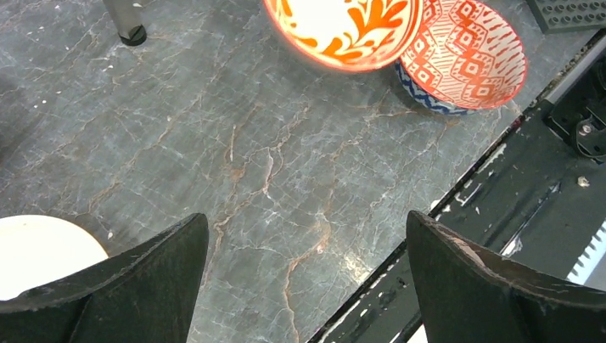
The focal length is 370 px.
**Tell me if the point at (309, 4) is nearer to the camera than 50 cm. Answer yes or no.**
yes

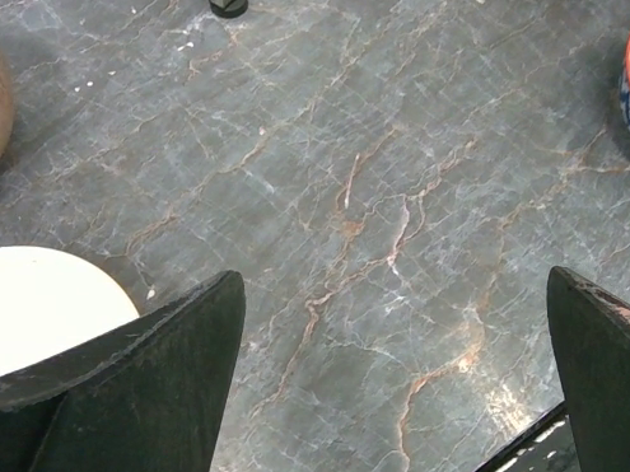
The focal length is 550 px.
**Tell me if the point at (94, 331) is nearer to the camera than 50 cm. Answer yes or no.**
yes

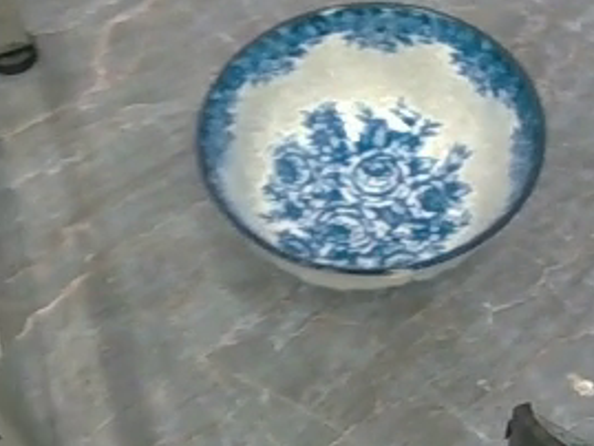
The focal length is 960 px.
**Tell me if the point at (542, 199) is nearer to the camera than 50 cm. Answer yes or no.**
yes

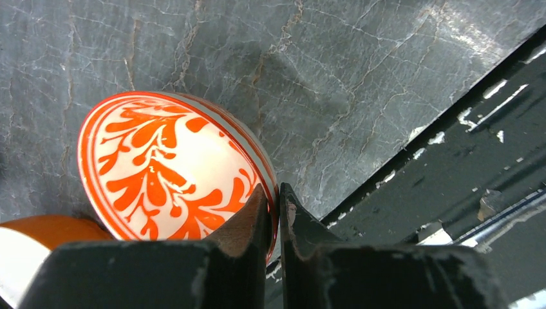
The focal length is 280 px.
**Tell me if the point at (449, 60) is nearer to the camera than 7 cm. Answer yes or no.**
no

